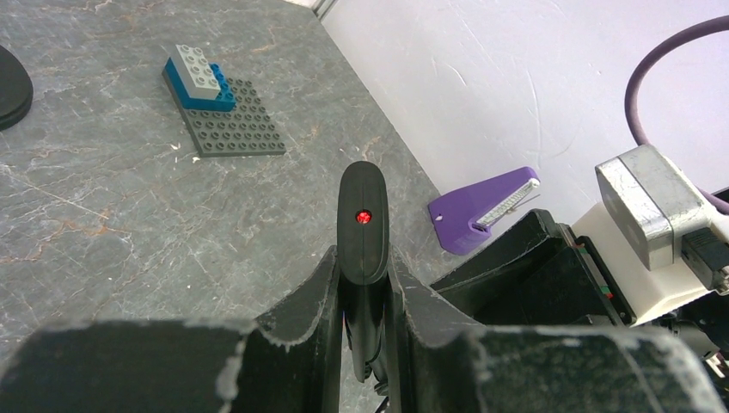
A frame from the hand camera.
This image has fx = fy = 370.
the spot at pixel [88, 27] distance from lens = 16.4 in.
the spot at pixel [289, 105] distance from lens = 23.9 in.
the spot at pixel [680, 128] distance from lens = 25.0 in.
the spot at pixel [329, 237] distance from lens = 20.1 in.
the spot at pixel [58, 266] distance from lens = 11.2 in.
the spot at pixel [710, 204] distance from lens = 5.5 in.
